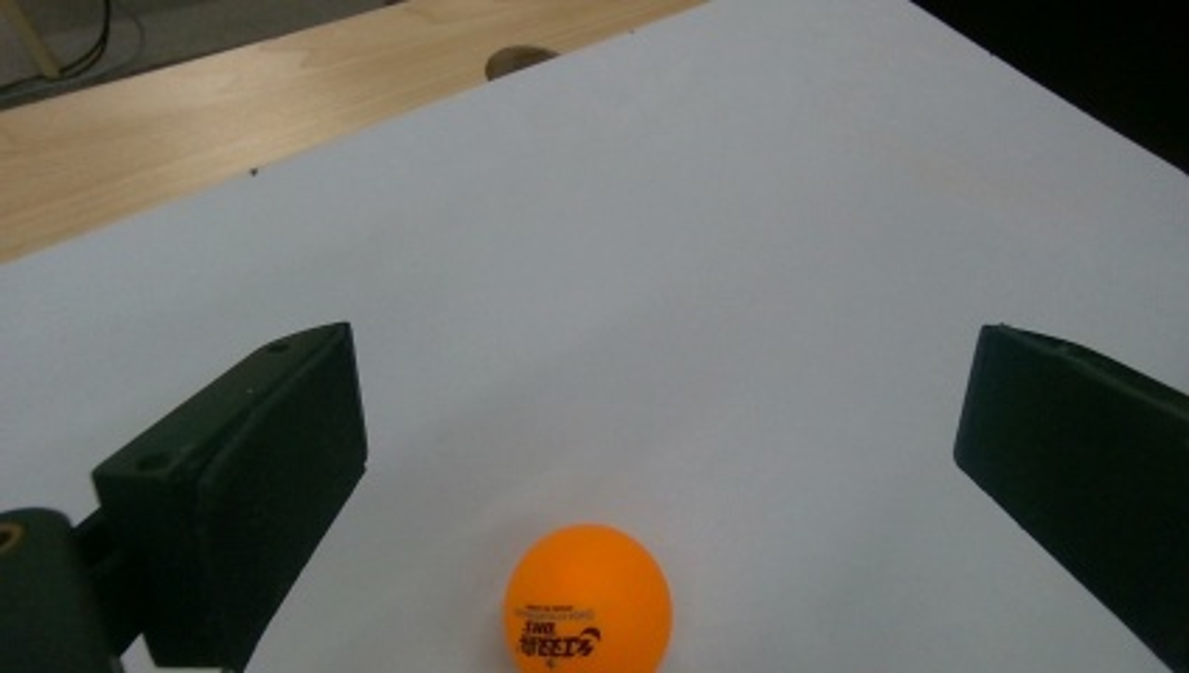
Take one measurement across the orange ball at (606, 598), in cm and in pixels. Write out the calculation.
Physical span ≈ 3.7 cm
Opposite edges: (506, 598), (668, 598)
Apparent span = 668 - 506 = 162 px
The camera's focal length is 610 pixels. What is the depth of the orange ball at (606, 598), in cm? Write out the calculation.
Distance from the camera = focal length * physical span / apparent span = 610 * 3.7 / 162 = 13.9 cm
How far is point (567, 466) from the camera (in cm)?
18.6
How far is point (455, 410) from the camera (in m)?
0.19
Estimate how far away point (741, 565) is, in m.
0.18
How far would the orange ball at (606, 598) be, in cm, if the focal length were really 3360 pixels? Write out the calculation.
Distance from the camera = focal length * physical span / apparent span = 3360 * 3.7 / 162 = 76.7 cm
